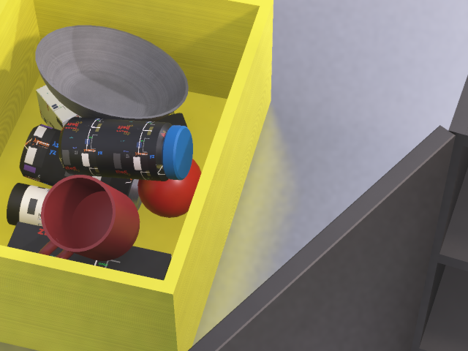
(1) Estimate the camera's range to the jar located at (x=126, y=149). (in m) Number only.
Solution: 1.29
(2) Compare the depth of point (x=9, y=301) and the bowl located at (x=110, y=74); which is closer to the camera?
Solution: point (x=9, y=301)
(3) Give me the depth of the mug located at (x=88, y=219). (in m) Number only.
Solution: 1.28
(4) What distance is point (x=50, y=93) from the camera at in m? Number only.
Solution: 1.48
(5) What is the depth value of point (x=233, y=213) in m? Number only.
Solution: 1.43
